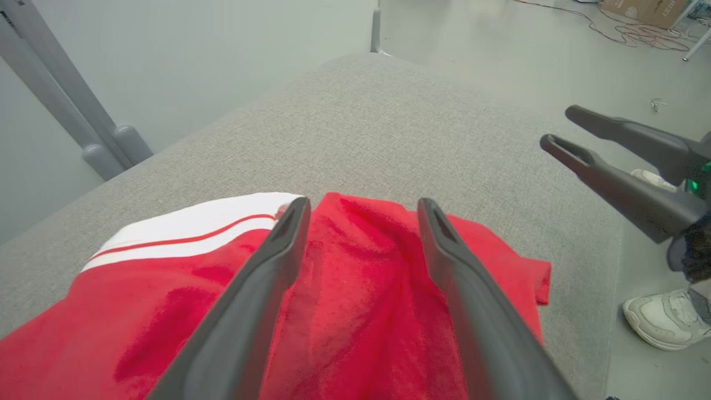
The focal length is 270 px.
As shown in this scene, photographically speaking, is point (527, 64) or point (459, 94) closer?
point (459, 94)

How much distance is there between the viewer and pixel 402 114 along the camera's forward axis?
0.36 m

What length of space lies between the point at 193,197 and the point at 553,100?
1379 mm

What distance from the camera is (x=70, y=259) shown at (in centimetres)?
18.5

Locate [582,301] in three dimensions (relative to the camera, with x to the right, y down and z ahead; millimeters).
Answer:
(181, 88, 209)

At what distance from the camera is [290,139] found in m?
0.32

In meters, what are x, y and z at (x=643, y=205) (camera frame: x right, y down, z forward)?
(0.131, 0.007, 0.117)

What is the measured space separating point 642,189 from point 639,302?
0.70 metres

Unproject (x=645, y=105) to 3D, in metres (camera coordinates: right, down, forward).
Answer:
(1.291, -0.382, 1.139)

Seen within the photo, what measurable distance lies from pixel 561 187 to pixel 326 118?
0.922 ft

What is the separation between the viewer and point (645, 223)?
11.7 centimetres

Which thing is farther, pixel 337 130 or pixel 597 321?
pixel 337 130

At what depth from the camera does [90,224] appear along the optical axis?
20.6 cm

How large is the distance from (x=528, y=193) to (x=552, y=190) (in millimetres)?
30

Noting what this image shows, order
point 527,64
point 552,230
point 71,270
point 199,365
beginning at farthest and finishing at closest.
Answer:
point 527,64 → point 552,230 → point 71,270 → point 199,365

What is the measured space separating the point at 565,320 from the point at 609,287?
0.06 metres

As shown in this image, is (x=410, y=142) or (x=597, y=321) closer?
(x=597, y=321)

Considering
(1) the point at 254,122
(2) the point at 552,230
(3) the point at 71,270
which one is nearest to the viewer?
(3) the point at 71,270

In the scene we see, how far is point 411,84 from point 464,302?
388 mm

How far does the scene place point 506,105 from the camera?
38.6cm

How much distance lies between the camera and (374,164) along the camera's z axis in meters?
0.29

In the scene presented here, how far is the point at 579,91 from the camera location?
1.18m

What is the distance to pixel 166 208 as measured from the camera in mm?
229
